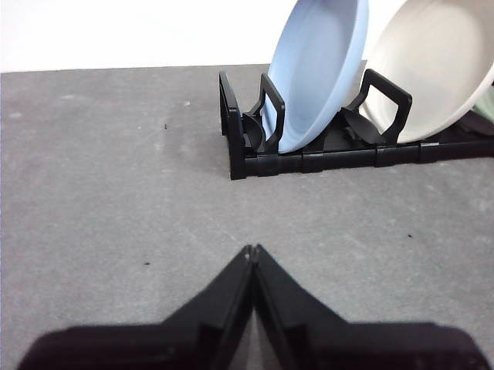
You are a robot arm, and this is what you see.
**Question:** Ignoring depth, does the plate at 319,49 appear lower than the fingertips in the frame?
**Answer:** No.

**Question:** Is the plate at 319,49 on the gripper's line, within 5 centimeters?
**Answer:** No.

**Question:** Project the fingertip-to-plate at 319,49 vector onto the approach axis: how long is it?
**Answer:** 32.1 centimeters ahead.

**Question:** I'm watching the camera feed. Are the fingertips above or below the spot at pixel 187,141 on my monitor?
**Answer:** In the image, the fingertips are below the spot at pixel 187,141.

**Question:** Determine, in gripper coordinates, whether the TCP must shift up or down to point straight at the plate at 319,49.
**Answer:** Move up.

